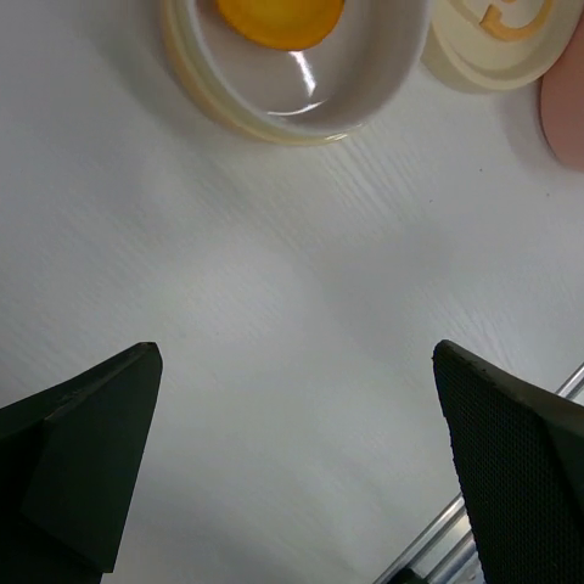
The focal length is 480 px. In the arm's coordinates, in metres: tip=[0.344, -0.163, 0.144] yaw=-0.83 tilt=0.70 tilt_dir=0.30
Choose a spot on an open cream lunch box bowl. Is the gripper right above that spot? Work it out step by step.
Open cream lunch box bowl: at (296, 104)
Where the gripper would land: (218, 275)
Offset right in the image ~ 0.046 m
Offset up in the image ~ 0.092 m
Image right, in the arm's axes = (cos(yaw), sin(yaw)) = (cos(-0.83), sin(-0.83)) = (0.675, -0.738)
Image up, in the arm's axes = (-sin(yaw), cos(yaw)) = (0.738, 0.675)
Move = offset right * image right + offset up * image up = 0.046 * (0.675, -0.738) + 0.092 * (0.738, 0.675) = (0.099, 0.028) m
New position = tip + move = (0.344, -0.163) + (0.099, 0.028) = (0.443, -0.135) m
Length of the move = sqrt(0.099**2 + 0.028**2) = 0.103 m
Lined up (within 0.02 m)? 0.103 >= 0.02, so no
